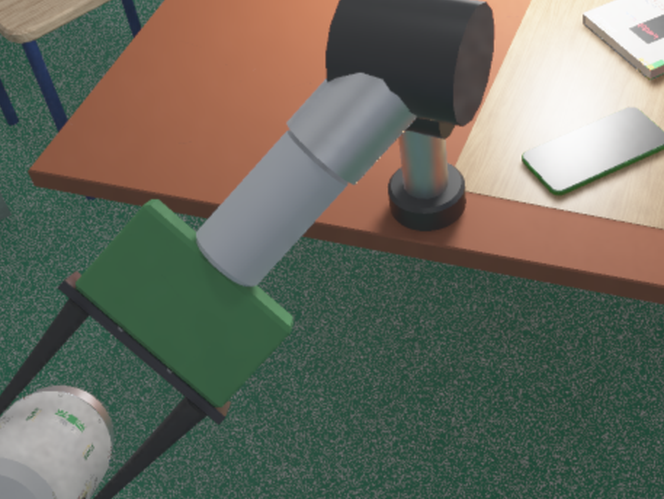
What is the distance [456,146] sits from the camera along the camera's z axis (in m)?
1.187

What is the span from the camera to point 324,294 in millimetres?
2058

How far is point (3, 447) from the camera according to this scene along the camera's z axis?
1.760ft

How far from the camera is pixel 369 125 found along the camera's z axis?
515mm

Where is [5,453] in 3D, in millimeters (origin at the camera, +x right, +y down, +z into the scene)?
(-163, 101, 530)

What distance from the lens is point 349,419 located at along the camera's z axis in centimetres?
185.5

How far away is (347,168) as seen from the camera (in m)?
0.524

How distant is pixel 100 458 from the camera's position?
60.1cm

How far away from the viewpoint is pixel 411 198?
108.9cm

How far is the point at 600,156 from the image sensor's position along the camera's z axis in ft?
3.714
